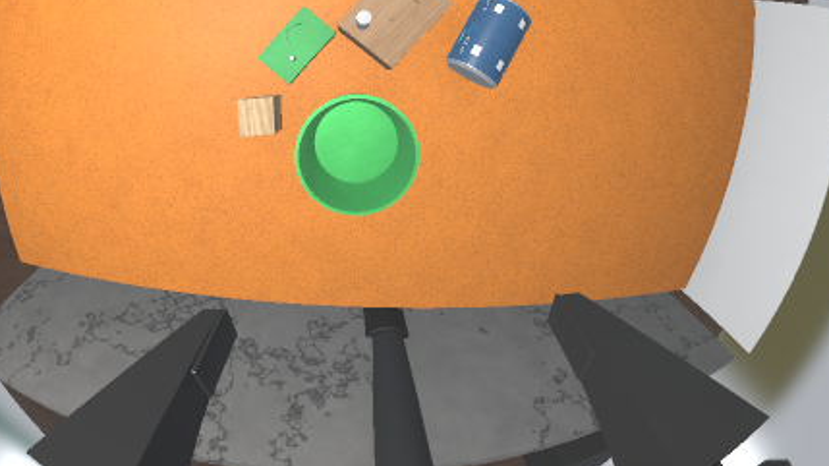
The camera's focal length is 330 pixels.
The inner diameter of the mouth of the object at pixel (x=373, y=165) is 5.2 inches.
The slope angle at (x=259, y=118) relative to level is 0 deg.
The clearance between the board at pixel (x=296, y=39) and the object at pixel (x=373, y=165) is 2.2 inches.
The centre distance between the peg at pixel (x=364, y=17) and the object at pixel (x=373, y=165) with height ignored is 6.0 inches.
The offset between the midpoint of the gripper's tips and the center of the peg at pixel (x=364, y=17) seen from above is 4.7 inches.
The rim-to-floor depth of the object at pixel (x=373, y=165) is 3.3 inches.
